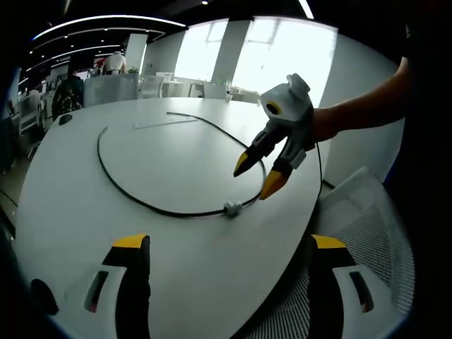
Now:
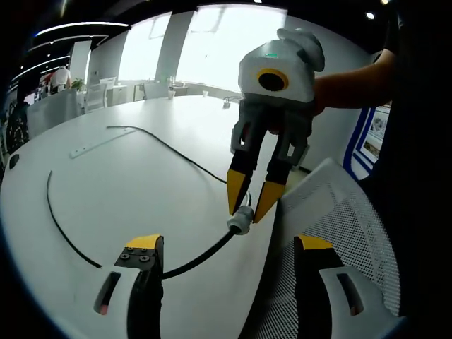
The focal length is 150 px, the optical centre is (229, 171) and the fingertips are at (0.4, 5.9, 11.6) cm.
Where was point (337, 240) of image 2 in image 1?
[365, 243]
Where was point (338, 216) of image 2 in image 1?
[367, 217]
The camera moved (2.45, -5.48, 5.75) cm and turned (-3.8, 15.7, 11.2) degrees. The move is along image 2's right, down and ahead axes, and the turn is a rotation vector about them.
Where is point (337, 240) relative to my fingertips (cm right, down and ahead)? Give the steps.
In image 1: (365, 243)
Lens distortion: too large to triangulate
Estimated depth ≈ 16.0 cm
Right of the camera ≈ 16.0 cm
Down from the camera ≈ 10.2 cm
Offset = (right, down, depth) − fingertips = (16.0, 10.2, 16.0) − (0.4, 5.9, 11.6) = (15.6, 4.3, 4.4) cm
Would the fingertips close on that exact spot? no
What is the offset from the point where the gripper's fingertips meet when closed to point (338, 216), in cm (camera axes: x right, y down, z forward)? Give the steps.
In image 1: (367, 217)
Lens distortion: too large to triangulate
Estimated depth ≈ 18.7 cm
Right of the camera ≈ 17.7 cm
Down from the camera ≈ 7.3 cm
Offset = (right, down, depth) − fingertips = (17.7, 7.3, 18.7) − (0.4, 5.9, 11.6) = (17.3, 1.4, 7.1) cm
Would the fingertips close on that exact spot? no
